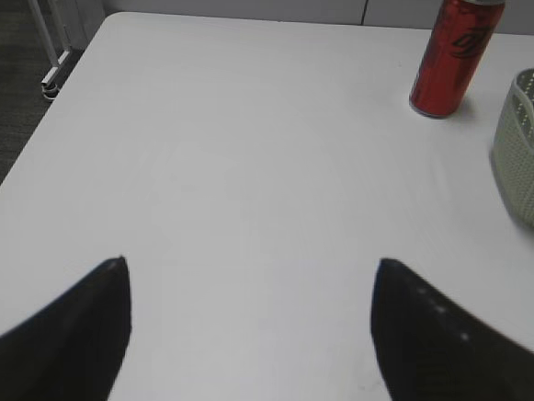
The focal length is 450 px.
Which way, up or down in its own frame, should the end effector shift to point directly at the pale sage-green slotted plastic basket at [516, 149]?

down

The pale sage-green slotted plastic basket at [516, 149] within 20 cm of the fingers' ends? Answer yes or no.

no

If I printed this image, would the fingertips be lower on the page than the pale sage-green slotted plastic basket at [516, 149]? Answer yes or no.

yes

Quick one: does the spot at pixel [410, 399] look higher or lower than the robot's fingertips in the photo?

lower

